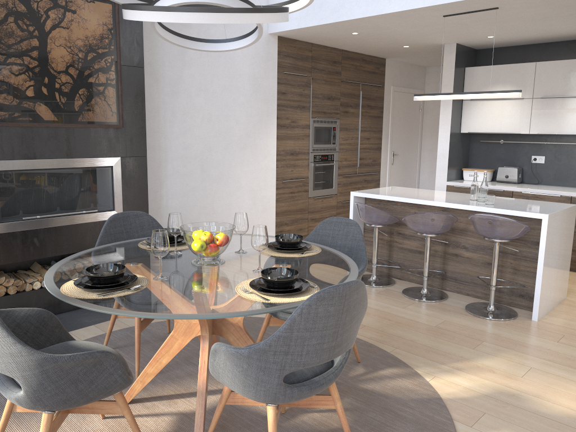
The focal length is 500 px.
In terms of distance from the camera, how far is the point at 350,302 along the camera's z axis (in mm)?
1855

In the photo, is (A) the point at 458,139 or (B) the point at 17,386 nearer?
(B) the point at 17,386

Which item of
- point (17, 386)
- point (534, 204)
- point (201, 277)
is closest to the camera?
point (17, 386)

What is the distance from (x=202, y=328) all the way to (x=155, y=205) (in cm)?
261

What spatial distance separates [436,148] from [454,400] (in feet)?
19.7

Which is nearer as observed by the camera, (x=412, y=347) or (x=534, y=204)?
(x=412, y=347)

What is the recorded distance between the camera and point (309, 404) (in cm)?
217

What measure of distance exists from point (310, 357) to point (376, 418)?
92 cm

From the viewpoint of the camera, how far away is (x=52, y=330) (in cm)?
227

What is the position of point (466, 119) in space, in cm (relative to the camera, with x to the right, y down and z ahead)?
(222, -120, 623)

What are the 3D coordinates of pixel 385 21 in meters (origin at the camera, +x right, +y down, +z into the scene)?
(0.94, -1.88, 4.82)

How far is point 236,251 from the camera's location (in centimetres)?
276

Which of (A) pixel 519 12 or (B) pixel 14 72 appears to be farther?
(A) pixel 519 12

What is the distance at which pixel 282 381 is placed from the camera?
1852 mm

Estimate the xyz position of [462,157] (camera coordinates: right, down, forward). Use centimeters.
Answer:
(225, -76, 643)

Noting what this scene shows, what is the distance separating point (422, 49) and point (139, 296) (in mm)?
5584

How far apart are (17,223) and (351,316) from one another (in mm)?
2778

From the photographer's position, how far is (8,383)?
1.91 meters

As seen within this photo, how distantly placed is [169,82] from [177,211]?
1239 millimetres

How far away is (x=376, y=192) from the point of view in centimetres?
495

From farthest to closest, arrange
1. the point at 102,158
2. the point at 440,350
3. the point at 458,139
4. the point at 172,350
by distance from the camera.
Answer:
the point at 458,139, the point at 102,158, the point at 440,350, the point at 172,350

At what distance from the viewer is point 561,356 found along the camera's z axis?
3288 millimetres

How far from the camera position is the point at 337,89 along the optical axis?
21.5ft
